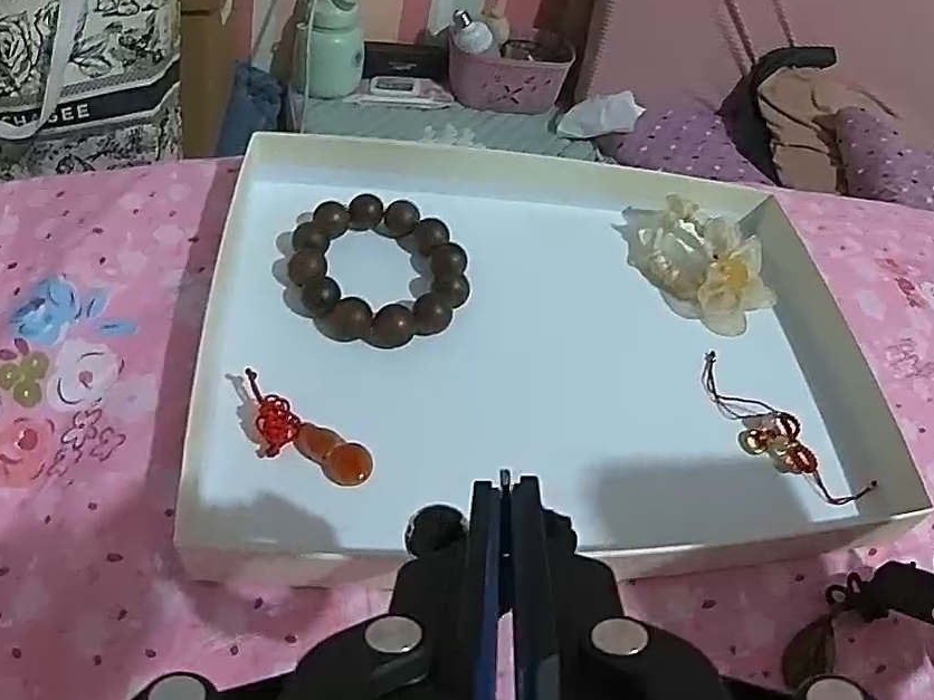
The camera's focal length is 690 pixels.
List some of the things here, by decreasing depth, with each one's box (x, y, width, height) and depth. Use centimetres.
- pink plastic basket: [449, 33, 125, 80], 104.1 cm
- cream flower hair tie: [622, 194, 152, 143], 37.7 cm
- white shallow box: [175, 134, 756, 451], 33.2 cm
- red cord charm: [702, 351, 175, 155], 32.8 cm
- brown bead bracelet: [286, 193, 184, 155], 30.4 cm
- red cord charm: [245, 370, 128, 117], 26.4 cm

